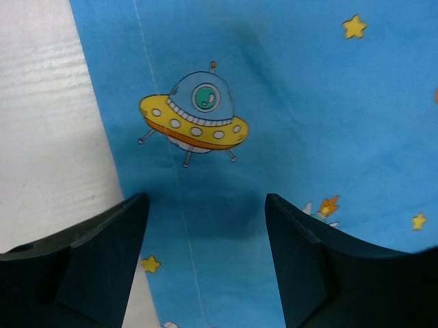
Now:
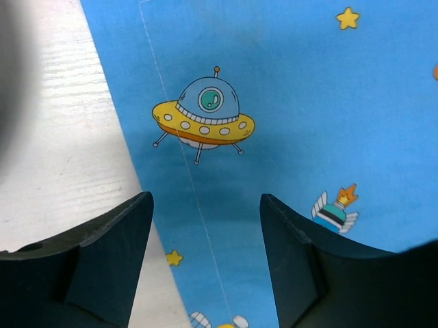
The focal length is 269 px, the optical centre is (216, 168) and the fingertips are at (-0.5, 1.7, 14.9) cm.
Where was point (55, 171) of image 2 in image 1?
[20, 179]
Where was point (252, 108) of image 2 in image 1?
[247, 112]
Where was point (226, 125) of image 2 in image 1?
[221, 128]
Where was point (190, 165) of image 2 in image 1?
[178, 167]
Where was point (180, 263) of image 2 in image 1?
[157, 270]
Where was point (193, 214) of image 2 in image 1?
[176, 221]
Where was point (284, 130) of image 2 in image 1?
[276, 138]
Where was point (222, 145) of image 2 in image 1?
[215, 150]
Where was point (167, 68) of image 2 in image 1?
[158, 57]
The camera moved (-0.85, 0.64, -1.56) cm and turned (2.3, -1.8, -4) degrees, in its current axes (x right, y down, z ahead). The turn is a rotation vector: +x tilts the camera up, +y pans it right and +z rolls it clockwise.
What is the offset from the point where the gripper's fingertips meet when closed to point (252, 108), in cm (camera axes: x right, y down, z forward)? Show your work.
In image 1: (247, 112)
Lens distortion: too large to triangulate
Estimated depth ≈ 15.3 cm
Right of the camera = (x - centre x) · depth / focal length = (252 - 216) · 15.3 / 269 = 2.0 cm
Down from the camera = (y - centre y) · depth / focal length = (108 - 168) · 15.3 / 269 = -3.4 cm
Offset = (right, down, depth) - fingertips = (2.0, -3.4, 15.3) - (-0.5, 1.7, 14.9) = (2.5, -5.1, 0.4) cm
Would the fingertips close on that exact spot? no
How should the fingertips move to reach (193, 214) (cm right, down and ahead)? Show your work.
In image 1: (176, 221)
Lens distortion: small
With the camera's turn undone = (176, 221) rotated by (-2.3, 1.8, 4) degrees = (180, 229)
Disparity in y = 229 - 214 = 15 px
Pixels from centre = 229 - 168 = 61 px
Depth = (focal length · move down - pixels from centre · move ahead) / disparity = (269 · 0.64 - 61 · (-1.56)) / 15 = (172.16 - (-95.16)) / 15 = 267.32 / 15 = 17.8 cm
Right of the camera = (x - centre x) · depth / focal length = (193 - 216) · 17.8 / 269 = -1.5 cm
Down from the camera = (y - centre y) · depth / focal length = (214 - 168) · 17.8 / 269 = 3.0 cm
Offset = (right, down, depth) - fingertips = (-1.5, 3.0, 17.8) - (-0.5, 1.7, 14.9) = (-1.0, 1.3, 2.9) cm
Would the fingertips close on that exact spot? no
